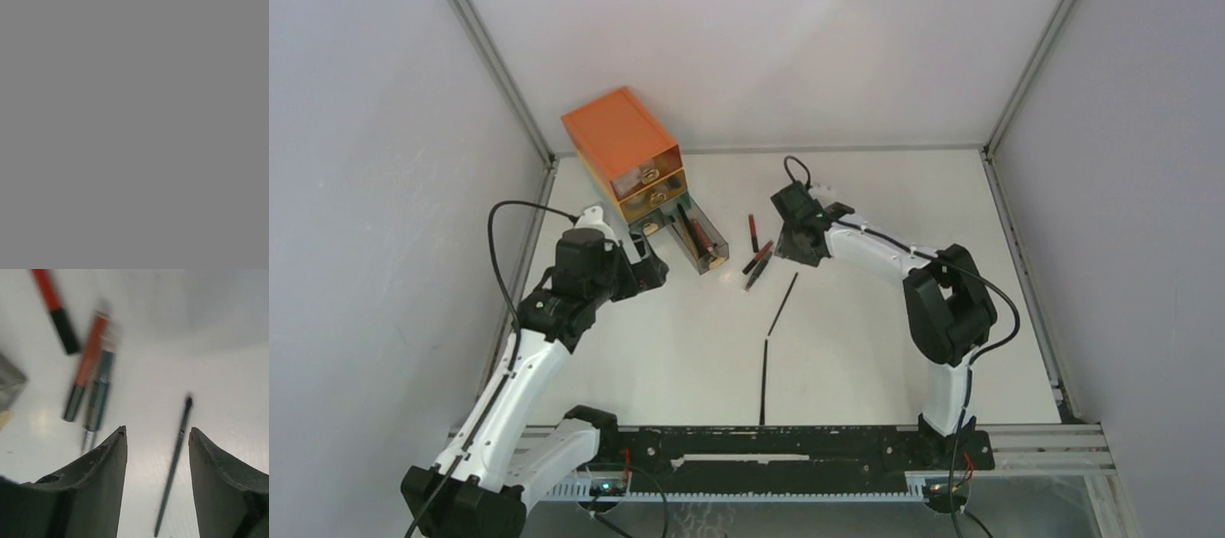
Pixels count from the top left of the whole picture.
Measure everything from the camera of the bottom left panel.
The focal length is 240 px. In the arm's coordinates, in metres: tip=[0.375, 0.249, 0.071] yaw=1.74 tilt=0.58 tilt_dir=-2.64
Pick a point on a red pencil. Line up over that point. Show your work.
Red pencil: pixel (55, 311)
Where the gripper would land: (174, 399)
Error right in the image ≈ -0.097 m
Error up in the image ≈ 0.070 m
Image right, in the arm's axes = (cos(yaw), sin(yaw)) = (cos(1.74), sin(1.74)) = (-0.168, 0.986)
Image up, in the arm's axes = (-sin(yaw), cos(yaw)) = (-0.986, -0.168)
Move = error right × image right + error up × image up = -0.097 × (-0.168, 0.986) + 0.070 × (-0.986, -0.168) = (-0.053, -0.107) m
Target = tip + move = (0.375, 0.249) + (-0.053, -0.107) = (0.322, 0.142) m
Distance to move = √((-0.053)² + (-0.107)²) = 0.119 m
Lined up before the move (within 0.02 m)? 0.119 ≥ 0.02, so no
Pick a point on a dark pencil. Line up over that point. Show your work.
Dark pencil: pixel (100, 395)
Where the gripper would land: (174, 399)
Error right in the image ≈ -0.061 m
Error up in the image ≈ 0.002 m
Image right, in the arm's axes = (cos(yaw), sin(yaw)) = (cos(1.74), sin(1.74)) = (-0.168, 0.986)
Image up, in the arm's axes = (-sin(yaw), cos(yaw)) = (-0.986, -0.168)
Move = error right × image right + error up × image up = -0.061 × (-0.168, 0.986) + 0.002 × (-0.986, -0.168) = (0.008, -0.060) m
Target = tip + move = (0.375, 0.249) + (0.008, -0.060) = (0.383, 0.189) m
Distance to move = √(0.008² + (-0.060)²) = 0.061 m
Lined up before the move (within 0.02 m)? 0.061 ≥ 0.02, so no
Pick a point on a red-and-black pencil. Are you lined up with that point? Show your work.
Red-and-black pencil: pixel (84, 367)
Where the gripper would land: (174, 399)
Error right in the image ≈ -0.075 m
Error up in the image ≈ 0.026 m
Image right, in the arm's axes = (cos(yaw), sin(yaw)) = (cos(1.74), sin(1.74)) = (-0.168, 0.986)
Image up, in the arm's axes = (-sin(yaw), cos(yaw)) = (-0.986, -0.168)
Move = error right × image right + error up × image up = -0.075 × (-0.168, 0.986) + 0.026 × (-0.986, -0.168) = (-0.013, -0.078) m
Target = tip + move = (0.375, 0.249) + (-0.013, -0.078) = (0.362, 0.171) m
Distance to move = √((-0.013)² + (-0.078)²) = 0.079 m
Lined up (within 0.02 m)? 0.079 ≥ 0.02, so no
